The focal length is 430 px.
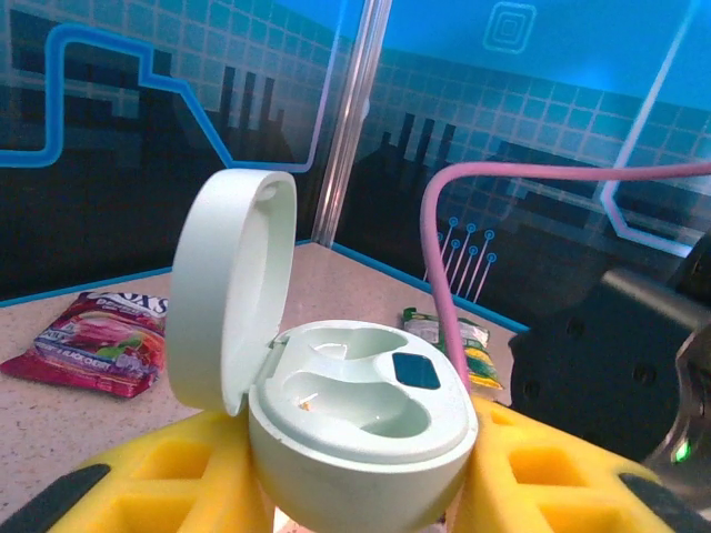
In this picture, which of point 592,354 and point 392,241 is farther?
point 392,241

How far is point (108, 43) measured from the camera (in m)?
0.485

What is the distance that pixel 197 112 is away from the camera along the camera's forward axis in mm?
613

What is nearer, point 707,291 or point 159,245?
point 707,291

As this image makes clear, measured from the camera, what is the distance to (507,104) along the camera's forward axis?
0.750 meters

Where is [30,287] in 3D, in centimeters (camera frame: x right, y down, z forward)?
(-38.6, 2.5, 50.8)

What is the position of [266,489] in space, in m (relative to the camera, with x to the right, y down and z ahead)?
(-0.014, 0.035, 0.068)

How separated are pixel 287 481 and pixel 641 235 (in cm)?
77.5

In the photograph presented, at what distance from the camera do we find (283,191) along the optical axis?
3.53 inches

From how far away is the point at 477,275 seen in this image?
2.720ft

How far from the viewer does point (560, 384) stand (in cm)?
15.2

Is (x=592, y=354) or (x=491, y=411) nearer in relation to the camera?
(x=491, y=411)

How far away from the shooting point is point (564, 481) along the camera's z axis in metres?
0.063

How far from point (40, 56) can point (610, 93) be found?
0.758 metres

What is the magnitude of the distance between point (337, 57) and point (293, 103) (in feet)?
0.454

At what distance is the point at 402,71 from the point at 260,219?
0.839 meters

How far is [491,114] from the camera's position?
76.6 cm

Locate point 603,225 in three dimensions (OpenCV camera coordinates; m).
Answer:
(0.407, -0.065, 0.703)

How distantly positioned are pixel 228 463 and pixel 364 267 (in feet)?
2.615

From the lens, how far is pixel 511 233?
2.568 feet

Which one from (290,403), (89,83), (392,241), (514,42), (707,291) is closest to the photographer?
(290,403)

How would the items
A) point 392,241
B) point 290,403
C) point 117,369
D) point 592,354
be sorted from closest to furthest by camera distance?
point 290,403 < point 592,354 < point 117,369 < point 392,241

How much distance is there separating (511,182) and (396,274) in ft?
0.937
